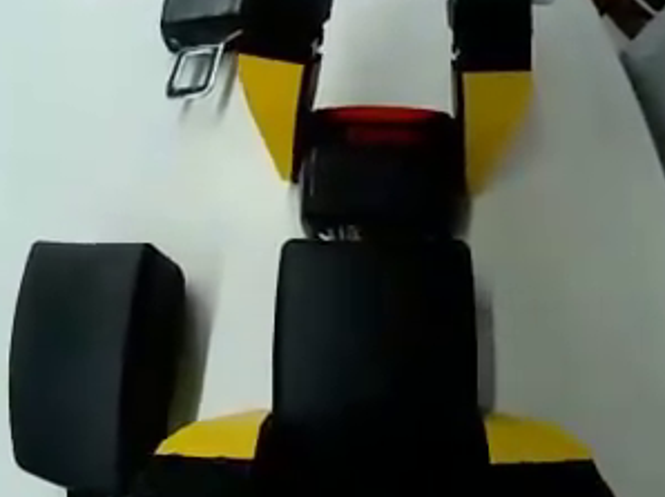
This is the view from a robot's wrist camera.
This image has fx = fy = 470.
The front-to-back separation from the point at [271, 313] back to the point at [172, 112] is 41 mm.
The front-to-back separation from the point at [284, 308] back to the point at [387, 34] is 93 mm.
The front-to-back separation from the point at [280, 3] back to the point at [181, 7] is 70 mm.
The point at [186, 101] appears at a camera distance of 198 mm.
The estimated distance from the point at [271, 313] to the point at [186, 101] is 107 mm.
